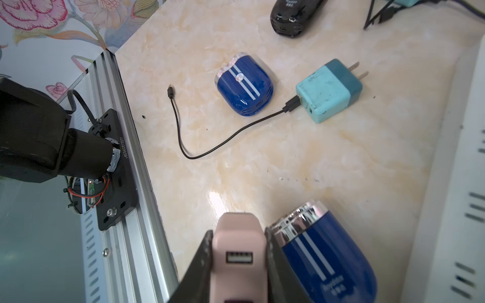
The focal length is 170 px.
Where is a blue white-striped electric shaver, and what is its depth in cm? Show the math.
Position in the image: (243, 82)
Edge pixels: (225, 65), (263, 106)
Size in the image = √((263 - 225)² + (106 - 65)²) = 56 px
True size ≈ 6.7 cm
Depth = focal length · true size / size in the image = 170 · 6.7 / 56 = 20.3 cm
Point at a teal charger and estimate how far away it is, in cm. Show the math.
Position in the image: (331, 90)
Edge pixels: (320, 67), (347, 106)
Size in the image = √((347 - 320)² + (106 - 67)²) = 47 px
True size ≈ 4.3 cm
Depth = focal length · true size / size in the image = 170 · 4.3 / 47 = 15.6 cm
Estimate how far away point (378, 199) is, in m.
0.140
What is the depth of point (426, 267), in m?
0.111
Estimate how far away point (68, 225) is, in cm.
28.5
